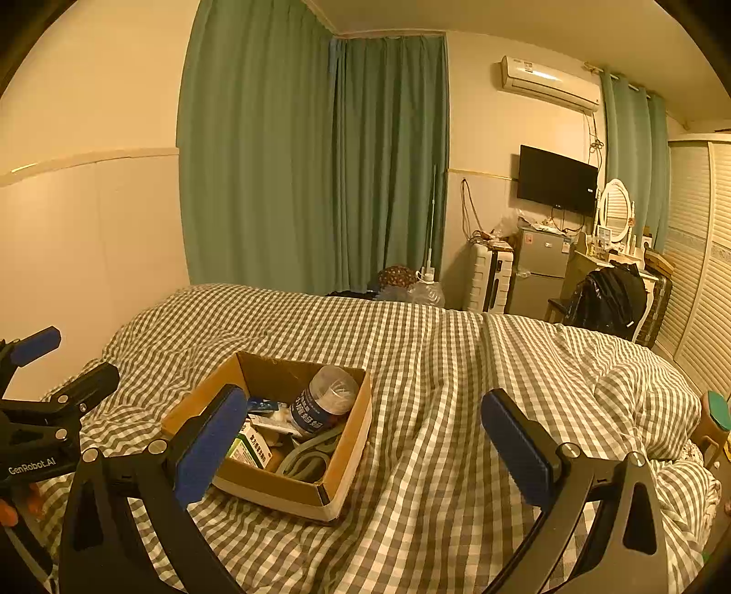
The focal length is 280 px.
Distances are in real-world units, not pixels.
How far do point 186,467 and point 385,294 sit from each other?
6.640ft

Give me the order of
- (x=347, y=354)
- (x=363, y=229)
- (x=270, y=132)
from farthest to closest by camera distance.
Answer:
(x=363, y=229) > (x=270, y=132) > (x=347, y=354)

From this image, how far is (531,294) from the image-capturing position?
5.671ft

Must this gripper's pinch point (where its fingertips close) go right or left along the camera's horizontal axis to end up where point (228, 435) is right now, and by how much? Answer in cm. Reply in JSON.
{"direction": "left", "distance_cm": 5.2}

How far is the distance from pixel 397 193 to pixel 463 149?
639 millimetres

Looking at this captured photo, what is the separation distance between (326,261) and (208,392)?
2048mm

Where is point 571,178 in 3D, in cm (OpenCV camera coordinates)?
(158.3, -95.9, 155.2)

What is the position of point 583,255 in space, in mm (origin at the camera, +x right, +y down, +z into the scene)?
(1604, -364, 1575)

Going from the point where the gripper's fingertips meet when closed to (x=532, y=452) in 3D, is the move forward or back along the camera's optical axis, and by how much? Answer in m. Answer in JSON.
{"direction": "back", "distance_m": 0.061}

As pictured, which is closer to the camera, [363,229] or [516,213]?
[516,213]

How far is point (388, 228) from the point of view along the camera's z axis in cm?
225.5

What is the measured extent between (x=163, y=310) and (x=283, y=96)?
1.409 meters

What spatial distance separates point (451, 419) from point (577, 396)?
19.2 centimetres

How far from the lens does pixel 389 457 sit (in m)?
0.334

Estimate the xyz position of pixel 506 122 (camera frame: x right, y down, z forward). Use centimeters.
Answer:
(108.7, -138.2, 160.8)

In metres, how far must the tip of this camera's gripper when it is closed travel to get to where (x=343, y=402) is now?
0.228

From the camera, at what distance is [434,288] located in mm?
1756

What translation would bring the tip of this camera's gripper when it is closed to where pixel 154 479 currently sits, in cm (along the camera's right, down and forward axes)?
(-5.8, 1.1, -8.0)

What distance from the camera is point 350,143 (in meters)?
2.045

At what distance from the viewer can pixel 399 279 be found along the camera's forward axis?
221.2cm

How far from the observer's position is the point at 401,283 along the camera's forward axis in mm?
2174

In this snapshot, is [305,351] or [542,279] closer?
[305,351]

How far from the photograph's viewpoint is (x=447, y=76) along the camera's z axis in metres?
1.557

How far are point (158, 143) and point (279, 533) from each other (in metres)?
1.034

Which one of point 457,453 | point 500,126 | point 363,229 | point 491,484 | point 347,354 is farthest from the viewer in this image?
point 363,229

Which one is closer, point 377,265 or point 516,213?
point 516,213

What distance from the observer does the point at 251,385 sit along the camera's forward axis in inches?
16.95
